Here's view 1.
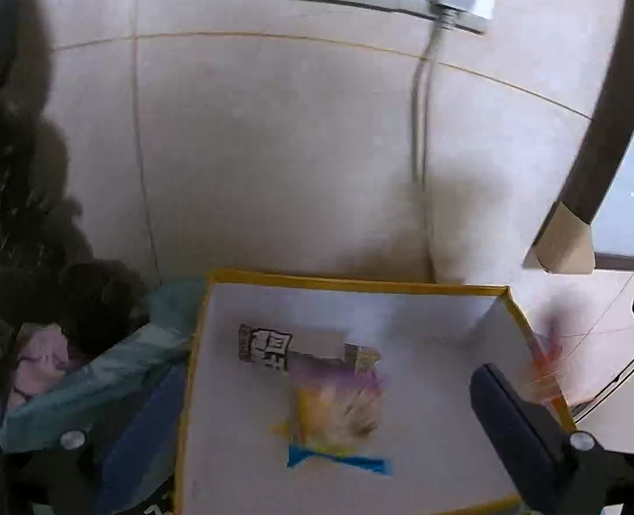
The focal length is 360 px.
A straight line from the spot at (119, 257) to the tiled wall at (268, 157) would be 21.8 centimetres long.
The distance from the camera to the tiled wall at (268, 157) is 32.0 centimetres.
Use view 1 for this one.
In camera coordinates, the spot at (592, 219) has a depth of 33.0 centimetres.
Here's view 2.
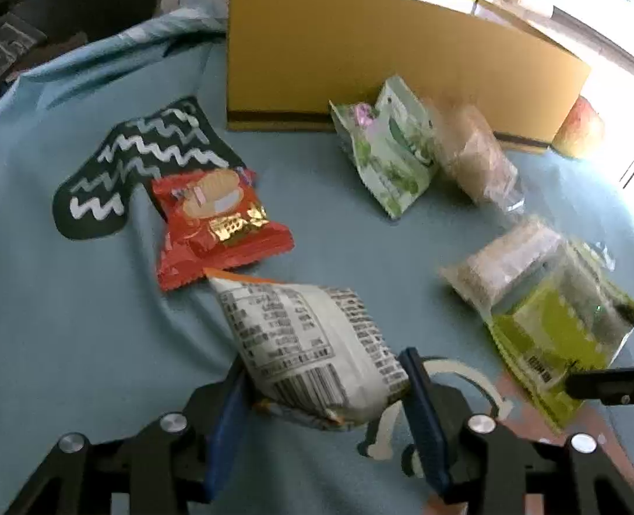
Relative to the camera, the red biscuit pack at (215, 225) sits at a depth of 16.6 centimetres.
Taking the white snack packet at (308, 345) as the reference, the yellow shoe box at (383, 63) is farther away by 13.1 centimetres.
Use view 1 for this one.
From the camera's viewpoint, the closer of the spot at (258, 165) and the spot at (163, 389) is the spot at (163, 389).
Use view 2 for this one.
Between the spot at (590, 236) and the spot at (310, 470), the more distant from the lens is the spot at (590, 236).
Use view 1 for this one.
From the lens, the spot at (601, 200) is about 31.4 centimetres away.
